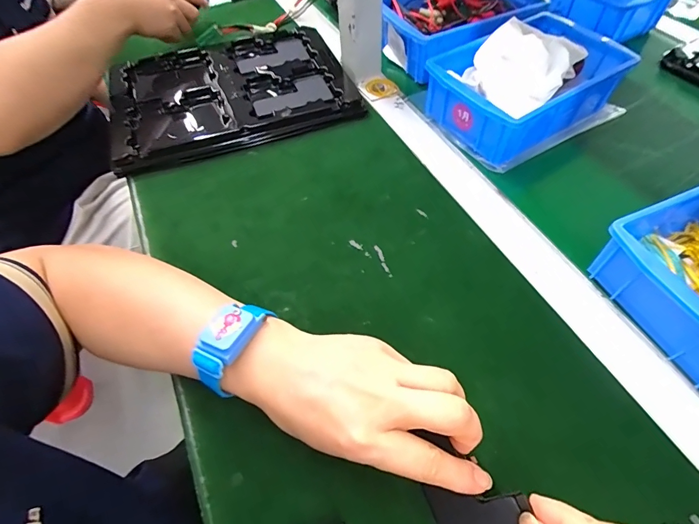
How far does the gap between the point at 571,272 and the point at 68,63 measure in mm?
566

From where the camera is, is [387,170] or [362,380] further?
[387,170]

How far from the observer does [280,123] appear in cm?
45.1

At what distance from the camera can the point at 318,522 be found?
9.50 inches

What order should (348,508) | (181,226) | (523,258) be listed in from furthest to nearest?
(181,226)
(523,258)
(348,508)

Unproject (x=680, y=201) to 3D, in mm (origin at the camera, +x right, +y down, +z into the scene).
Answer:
(261, -48, 306)

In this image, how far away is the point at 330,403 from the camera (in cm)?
21.5

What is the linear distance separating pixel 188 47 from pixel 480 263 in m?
0.491

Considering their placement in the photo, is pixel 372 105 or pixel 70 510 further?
pixel 372 105

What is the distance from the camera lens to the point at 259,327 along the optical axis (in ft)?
0.823

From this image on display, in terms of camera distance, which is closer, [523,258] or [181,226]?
[523,258]

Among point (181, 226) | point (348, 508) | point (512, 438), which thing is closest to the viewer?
point (348, 508)

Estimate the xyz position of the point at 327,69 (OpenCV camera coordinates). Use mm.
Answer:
(-28, -244, 492)

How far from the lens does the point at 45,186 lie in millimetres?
628

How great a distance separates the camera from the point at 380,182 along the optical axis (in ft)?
1.344

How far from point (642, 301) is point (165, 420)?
3.936 ft

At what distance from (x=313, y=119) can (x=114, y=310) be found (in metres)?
0.301

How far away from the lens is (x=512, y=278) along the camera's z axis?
342 millimetres

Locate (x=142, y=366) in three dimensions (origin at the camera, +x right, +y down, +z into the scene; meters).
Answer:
(-0.155, 0.078, 0.290)

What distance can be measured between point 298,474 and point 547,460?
0.170m

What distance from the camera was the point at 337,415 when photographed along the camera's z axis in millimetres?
210

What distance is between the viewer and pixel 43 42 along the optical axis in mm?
411

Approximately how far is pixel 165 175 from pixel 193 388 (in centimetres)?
25.2
